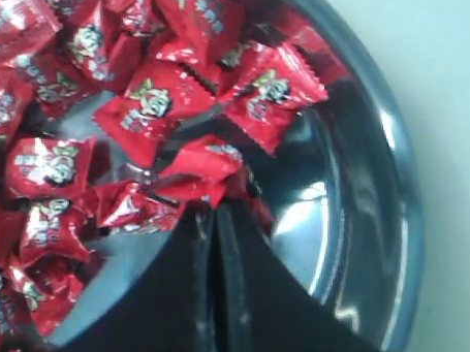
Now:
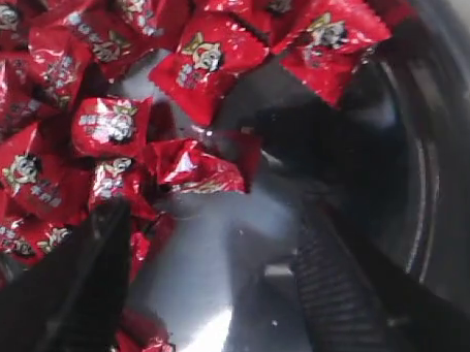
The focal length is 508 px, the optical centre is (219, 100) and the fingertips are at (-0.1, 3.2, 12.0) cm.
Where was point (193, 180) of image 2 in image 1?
[134, 223]
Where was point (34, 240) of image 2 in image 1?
out of view
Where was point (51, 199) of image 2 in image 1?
out of view
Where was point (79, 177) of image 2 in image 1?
[12, 219]
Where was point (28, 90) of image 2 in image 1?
out of view
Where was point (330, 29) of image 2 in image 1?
[274, 85]
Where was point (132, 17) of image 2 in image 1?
[82, 60]
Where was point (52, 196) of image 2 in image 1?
out of view
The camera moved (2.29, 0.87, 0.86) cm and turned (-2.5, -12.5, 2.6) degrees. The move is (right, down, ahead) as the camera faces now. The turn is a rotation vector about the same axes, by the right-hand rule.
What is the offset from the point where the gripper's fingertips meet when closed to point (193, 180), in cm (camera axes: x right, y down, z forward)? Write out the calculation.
Match in image 1: (134, 223)
Lens distortion: small
Corrected for the turn = (134, 223) rotated by (2.5, 12.5, -2.6) degrees = (251, 200)
Disparity in x = 251 - 193 = 58 px
Pixels from centre = 251 - 219 = 32 px
Depth = (focal length × move right - pixels from centre × move ahead) / disparity = (508 × 2.29 - 32 × 0.86) / 58 = (1163.32 - 27.52) / 58 = 1135.8 / 58 = 19.6 cm
Right of the camera = (x - centre x) × depth / focal length = (193 - 219) × 19.6 / 508 = -1.0 cm
Down from the camera = (y - centre y) × depth / focal length = (180 - 100) × 19.6 / 508 = 3.1 cm
Offset = (right, down, depth) - fingertips = (-1.0, 3.1, 19.6) - (-0.1, 3.2, 12.0) = (-0.9, -0.1, 7.6) cm
Between the fingers? no
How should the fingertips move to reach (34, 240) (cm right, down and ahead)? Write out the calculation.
Match in image 1: out of view, so can't triangulate
Depth by eye ≈ 20.9 cm
Right of the camera = (x - centre x) × depth / focal length = (34 - 219) × 20.9 / 508 = -7.6 cm
Down from the camera = (y - centre y) × depth / focal length = (240 - 100) × 20.9 / 508 = 5.8 cm
Offset = (right, down, depth) - fingertips = (-7.6, 5.8, 20.9) - (-0.1, 3.2, 12.0) = (-7.5, 2.6, 8.9) cm
Between the fingers? no
